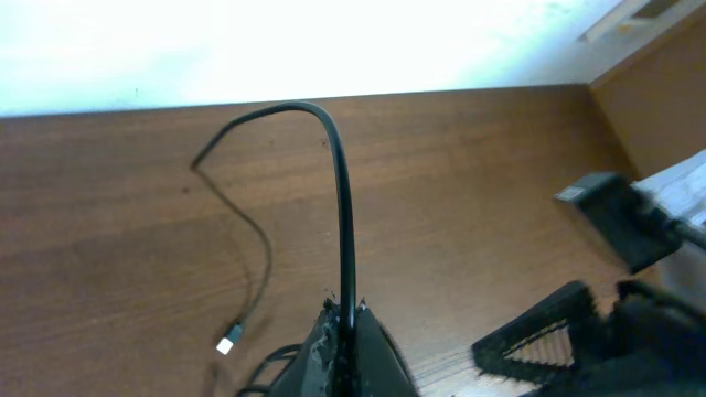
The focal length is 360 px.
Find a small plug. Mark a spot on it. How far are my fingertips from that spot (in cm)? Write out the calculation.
Where the fingertips would meet: at (350, 325), depth ≈ 9.5 cm
Small plug: at (234, 334), depth ≈ 37.6 cm
Ahead = object depth - fingertip depth = 37.6 - 9.5 = 28.1 cm
Right of the fingertips ≈ -12.5 cm
Down from the fingertips ≈ 10.9 cm
Total distance = √(ahead² + right² + down²) = √(28.1² + (-12.5)² + 10.9²) = 32.6 cm
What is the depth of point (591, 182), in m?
0.167
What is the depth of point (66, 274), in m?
0.347
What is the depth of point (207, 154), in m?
0.442
